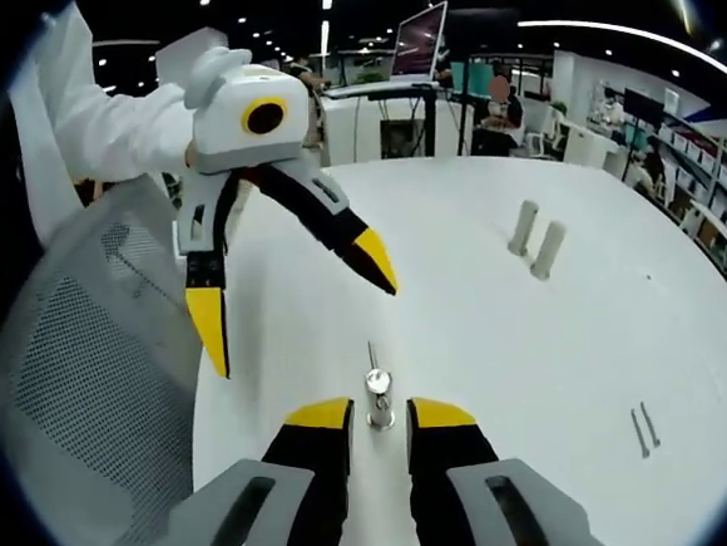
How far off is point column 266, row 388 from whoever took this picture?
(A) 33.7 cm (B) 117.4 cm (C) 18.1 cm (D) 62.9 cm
C
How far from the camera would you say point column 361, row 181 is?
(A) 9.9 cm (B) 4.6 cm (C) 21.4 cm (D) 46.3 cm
D
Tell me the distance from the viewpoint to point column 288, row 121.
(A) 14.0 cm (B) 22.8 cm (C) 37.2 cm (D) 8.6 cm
A
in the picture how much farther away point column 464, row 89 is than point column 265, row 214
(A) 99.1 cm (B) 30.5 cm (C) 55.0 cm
A
